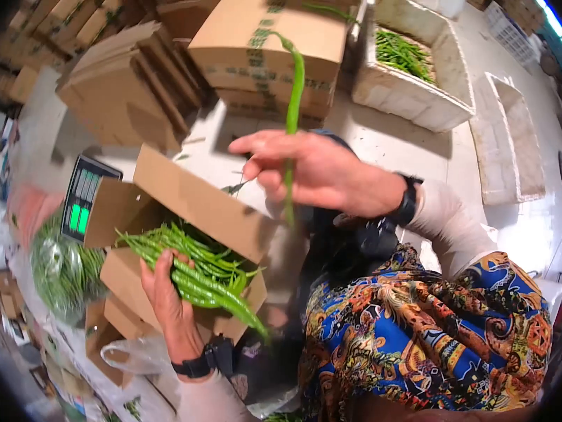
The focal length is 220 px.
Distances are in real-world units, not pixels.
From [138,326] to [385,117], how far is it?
117.1 centimetres

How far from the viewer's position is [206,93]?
70.4 cm

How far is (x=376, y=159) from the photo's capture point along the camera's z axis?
725mm

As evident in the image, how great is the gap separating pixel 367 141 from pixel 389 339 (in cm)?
69.4

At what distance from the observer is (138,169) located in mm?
398

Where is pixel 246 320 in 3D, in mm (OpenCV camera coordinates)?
(-51, 164, 291)

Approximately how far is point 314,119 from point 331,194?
1.632ft

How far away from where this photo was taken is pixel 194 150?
750 mm

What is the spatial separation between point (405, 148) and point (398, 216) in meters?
0.669

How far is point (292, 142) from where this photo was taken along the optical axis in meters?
0.196

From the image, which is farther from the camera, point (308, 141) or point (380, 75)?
point (380, 75)

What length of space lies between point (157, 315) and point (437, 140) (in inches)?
42.27

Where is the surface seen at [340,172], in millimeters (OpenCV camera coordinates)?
(56, -35, 195)

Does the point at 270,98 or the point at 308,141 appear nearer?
the point at 308,141

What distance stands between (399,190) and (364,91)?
0.573 metres

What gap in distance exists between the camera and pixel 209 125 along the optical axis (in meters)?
0.743

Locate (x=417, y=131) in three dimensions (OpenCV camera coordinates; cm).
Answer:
(57.9, -32.6, 73.1)

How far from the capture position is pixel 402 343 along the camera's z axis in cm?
17.4

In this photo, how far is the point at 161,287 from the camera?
25.7 cm

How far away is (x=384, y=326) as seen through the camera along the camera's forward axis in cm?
22.1
